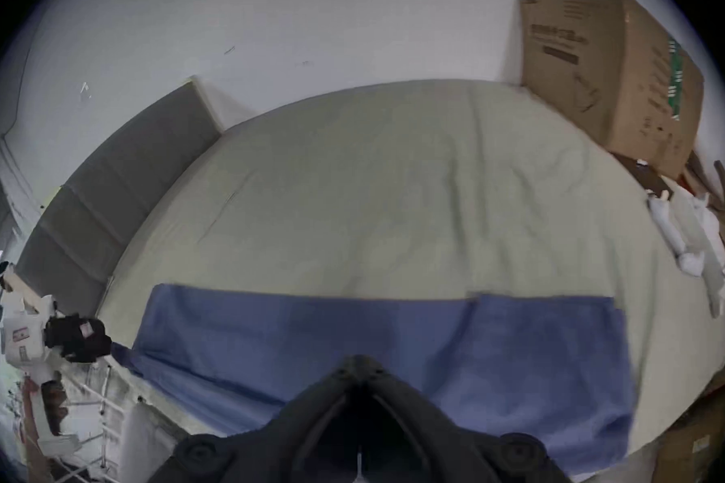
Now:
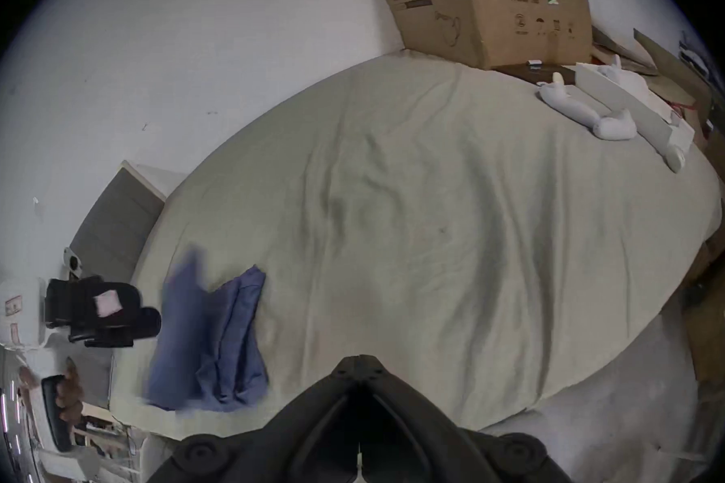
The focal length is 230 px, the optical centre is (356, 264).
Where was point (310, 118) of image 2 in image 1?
[436, 116]
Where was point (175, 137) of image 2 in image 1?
[258, 73]
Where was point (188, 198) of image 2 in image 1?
[257, 140]
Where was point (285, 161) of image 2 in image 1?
[417, 153]
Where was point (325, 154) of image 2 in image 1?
[474, 169]
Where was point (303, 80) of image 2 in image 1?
[415, 71]
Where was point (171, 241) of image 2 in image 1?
[230, 180]
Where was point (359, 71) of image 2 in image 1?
[478, 89]
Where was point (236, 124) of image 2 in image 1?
[328, 85]
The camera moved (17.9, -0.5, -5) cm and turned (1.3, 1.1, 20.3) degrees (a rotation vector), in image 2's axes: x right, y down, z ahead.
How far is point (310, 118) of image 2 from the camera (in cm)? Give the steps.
In image 1: (436, 116)
Lens distortion: too large to triangulate
Estimated depth ≈ 53.6 cm
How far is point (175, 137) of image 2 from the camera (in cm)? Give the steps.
In image 1: (258, 73)
Lens distortion: too large to triangulate
Estimated depth ≈ 81.8 cm
